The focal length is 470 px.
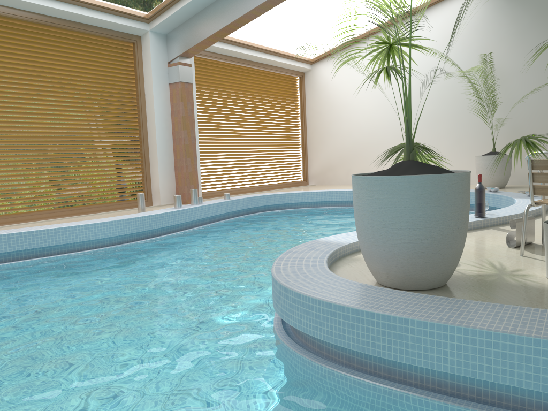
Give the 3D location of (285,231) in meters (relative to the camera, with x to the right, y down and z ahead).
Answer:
(0.16, 0.36, 6.64)

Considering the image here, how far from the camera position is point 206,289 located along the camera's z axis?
3808mm

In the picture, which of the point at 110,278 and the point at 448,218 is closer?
the point at 448,218

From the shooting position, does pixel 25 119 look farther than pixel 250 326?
Yes

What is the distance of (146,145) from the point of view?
850cm

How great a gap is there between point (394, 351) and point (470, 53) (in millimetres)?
9744

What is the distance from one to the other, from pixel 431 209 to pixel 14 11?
21.9ft

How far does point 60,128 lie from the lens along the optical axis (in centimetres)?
746

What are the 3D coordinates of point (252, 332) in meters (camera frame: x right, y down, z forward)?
(-0.13, 0.75, 2.82)

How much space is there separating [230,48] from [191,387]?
8.80 meters

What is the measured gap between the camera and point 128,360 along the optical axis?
2.48 m

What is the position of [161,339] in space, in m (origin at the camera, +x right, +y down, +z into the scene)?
(-0.65, 0.78, 2.76)

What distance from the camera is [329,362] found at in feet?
7.68

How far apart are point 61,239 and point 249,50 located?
6.47 meters

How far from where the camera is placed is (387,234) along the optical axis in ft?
8.30

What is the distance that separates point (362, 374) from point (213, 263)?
2783 mm

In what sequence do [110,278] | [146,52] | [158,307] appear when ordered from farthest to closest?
[146,52] > [110,278] > [158,307]

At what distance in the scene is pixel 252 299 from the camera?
3.46 metres

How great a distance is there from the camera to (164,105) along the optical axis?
8521mm

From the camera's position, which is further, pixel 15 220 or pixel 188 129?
pixel 188 129

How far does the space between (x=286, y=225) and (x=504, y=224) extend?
3.24 m

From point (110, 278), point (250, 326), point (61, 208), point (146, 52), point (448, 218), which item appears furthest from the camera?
point (146, 52)

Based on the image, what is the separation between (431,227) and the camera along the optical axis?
246 cm
